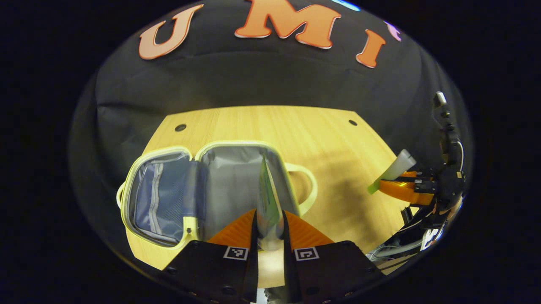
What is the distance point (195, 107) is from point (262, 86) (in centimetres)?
32.6

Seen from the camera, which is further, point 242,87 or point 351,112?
point 351,112

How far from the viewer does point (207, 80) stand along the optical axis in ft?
1.38

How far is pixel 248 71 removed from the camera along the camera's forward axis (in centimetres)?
42.9

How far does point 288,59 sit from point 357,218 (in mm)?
676

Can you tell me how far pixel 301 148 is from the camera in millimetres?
474

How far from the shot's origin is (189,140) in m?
0.44

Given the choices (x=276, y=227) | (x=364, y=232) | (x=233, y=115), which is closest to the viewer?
(x=276, y=227)

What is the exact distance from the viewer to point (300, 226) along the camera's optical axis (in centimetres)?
10.6

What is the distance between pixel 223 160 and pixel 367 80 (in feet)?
2.84

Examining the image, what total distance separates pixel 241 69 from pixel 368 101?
77.1 cm

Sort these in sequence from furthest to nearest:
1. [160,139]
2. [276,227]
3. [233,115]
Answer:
[233,115]
[160,139]
[276,227]

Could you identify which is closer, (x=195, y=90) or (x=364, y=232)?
(x=364, y=232)

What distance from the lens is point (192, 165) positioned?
29.1cm

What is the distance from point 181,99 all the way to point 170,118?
0.14 meters

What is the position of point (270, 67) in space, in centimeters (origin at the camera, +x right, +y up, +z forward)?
(-0.1, 38.7, 43.1)

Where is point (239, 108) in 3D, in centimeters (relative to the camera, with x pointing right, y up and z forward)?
(-15.2, 24.9, 60.4)

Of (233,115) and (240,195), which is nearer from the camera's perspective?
(240,195)

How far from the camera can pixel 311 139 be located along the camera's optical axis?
51.0 centimetres

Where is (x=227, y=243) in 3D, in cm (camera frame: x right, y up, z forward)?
(-3.2, -7.7, 7.4)

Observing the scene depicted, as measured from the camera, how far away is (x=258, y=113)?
591mm

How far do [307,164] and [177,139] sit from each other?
1.619 ft

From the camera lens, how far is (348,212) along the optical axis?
0.30 meters
